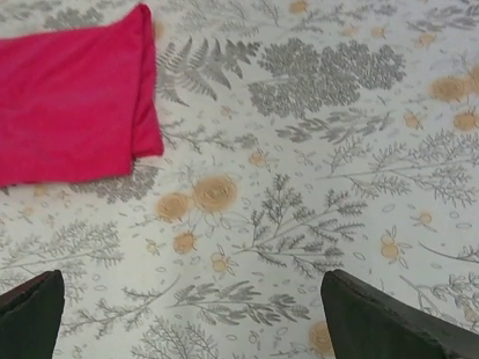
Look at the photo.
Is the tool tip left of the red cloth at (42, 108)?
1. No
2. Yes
1

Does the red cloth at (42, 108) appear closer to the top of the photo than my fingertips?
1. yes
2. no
1

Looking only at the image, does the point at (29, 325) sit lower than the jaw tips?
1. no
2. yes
2

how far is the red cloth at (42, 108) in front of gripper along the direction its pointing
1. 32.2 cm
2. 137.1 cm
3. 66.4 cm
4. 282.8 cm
1

